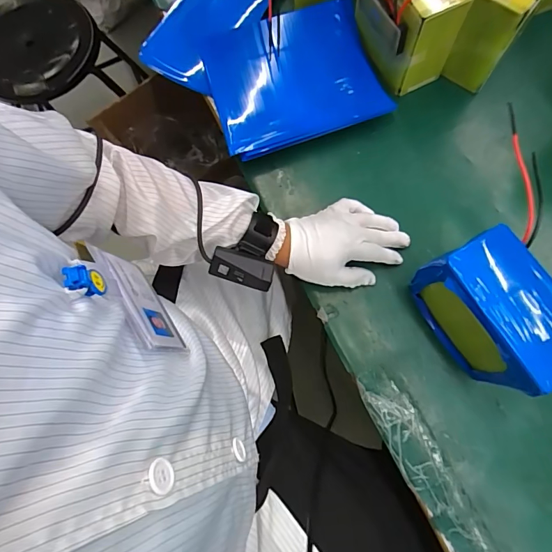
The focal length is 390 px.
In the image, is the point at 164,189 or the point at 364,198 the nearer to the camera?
the point at 164,189

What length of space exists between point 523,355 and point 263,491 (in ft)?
1.04

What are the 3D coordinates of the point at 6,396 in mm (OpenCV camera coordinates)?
(-120, 52, 193)

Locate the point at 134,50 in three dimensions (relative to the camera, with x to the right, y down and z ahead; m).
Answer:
(-0.529, -0.863, 1.449)

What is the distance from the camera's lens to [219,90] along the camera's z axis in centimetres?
56.3

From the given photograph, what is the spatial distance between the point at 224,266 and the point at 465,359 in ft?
0.97

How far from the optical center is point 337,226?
1.543 ft

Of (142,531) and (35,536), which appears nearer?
(35,536)

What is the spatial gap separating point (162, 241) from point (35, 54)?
946mm

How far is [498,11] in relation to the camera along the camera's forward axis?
41.3 cm

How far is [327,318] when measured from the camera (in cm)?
49.8

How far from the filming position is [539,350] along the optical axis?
34.0 cm

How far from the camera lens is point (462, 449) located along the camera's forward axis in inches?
18.22

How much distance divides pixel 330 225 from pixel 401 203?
0.421 ft

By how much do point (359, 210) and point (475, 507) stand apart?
14.26 inches

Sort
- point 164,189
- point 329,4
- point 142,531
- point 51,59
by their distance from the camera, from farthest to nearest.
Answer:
point 51,59 → point 329,4 → point 164,189 → point 142,531

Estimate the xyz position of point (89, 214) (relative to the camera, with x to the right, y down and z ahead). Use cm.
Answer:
(-17.1, -6.0, 37.4)

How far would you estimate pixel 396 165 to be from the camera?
53.9 cm

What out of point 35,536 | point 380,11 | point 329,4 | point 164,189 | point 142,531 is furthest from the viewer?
point 329,4

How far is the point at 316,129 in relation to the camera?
52.3cm

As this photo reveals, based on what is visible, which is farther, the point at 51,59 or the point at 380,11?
the point at 51,59

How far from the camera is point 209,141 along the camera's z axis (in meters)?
1.17

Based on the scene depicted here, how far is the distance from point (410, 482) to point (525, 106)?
0.54 m
